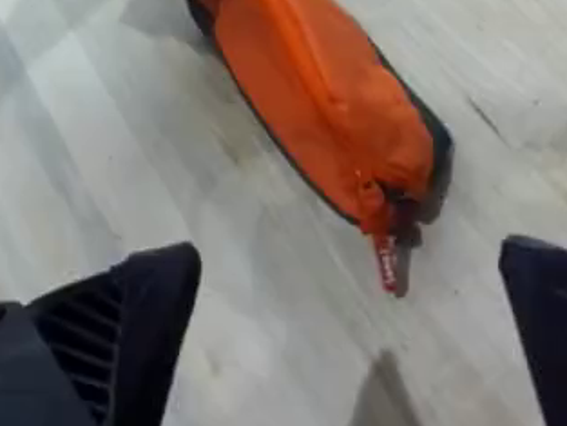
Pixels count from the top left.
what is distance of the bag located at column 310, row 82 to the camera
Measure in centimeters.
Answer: 31.9
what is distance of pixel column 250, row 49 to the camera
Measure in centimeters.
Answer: 38.3
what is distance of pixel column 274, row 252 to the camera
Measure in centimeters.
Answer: 39.7
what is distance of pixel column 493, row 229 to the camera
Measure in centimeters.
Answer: 35.1
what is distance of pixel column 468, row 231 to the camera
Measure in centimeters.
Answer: 35.6
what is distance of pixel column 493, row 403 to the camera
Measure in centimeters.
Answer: 32.6
